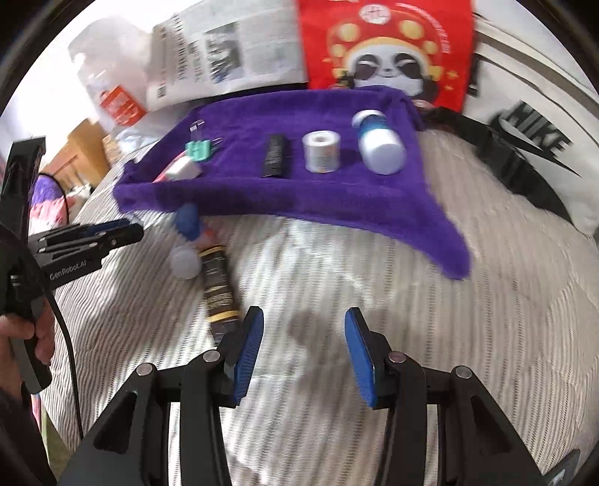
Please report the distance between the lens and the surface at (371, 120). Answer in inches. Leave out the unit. 7.6
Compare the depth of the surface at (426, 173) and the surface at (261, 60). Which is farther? surface at (261, 60)
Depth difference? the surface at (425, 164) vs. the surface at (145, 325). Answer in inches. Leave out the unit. 2.1
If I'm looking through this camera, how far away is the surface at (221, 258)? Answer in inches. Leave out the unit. 6.5
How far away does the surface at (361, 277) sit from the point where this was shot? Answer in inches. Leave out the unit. 5.9
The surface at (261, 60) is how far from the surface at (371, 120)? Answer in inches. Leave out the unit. 8.2
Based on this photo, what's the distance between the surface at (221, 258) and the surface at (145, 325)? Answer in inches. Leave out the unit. 3.6
